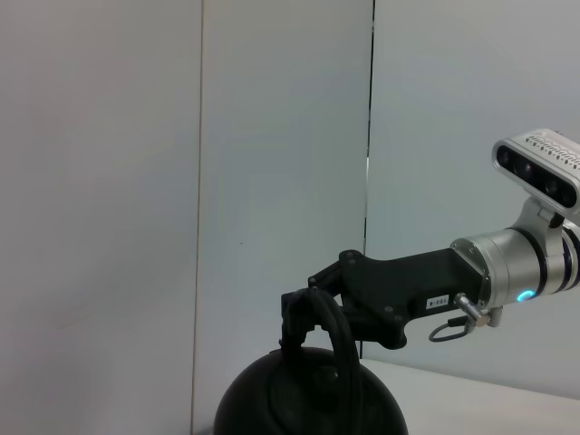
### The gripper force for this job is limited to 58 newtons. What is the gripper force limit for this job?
The gripper force limit is 58 newtons.

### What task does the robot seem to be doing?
Gripping a black object's handle

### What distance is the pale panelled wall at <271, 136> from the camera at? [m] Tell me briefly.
Close to 0.714 m.

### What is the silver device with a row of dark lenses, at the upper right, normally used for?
Capturing images and depth

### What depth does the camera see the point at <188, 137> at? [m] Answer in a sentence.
That's 0.588 m.

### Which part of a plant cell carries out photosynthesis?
The chloroplast

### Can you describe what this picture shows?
A robot arm with a black gripper and a mounted camera reaches toward a rounded black object with a curved handle, in front of pale panels.

